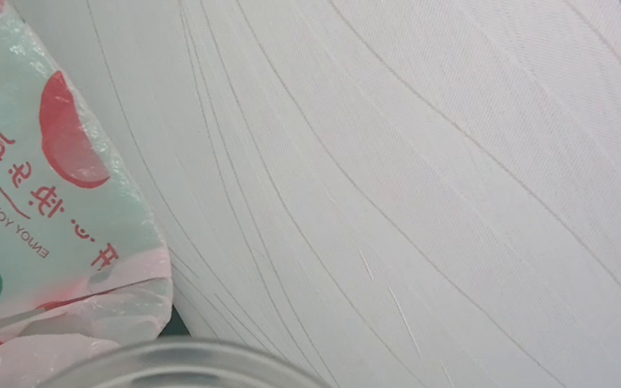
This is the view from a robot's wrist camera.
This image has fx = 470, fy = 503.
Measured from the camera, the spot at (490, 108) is 48.9cm away.
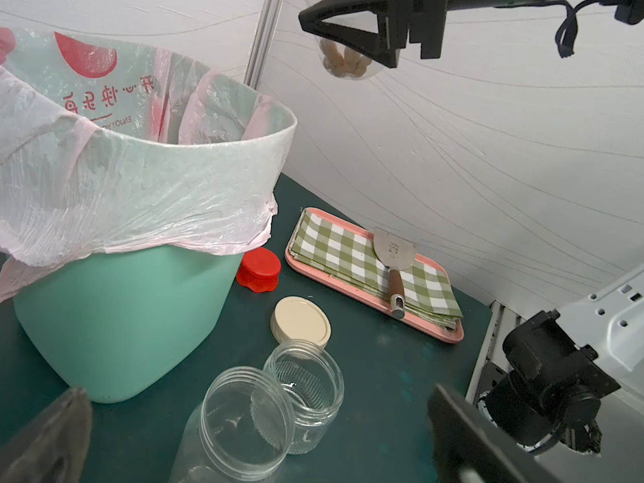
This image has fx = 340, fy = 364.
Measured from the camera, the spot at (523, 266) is 73.3cm away.
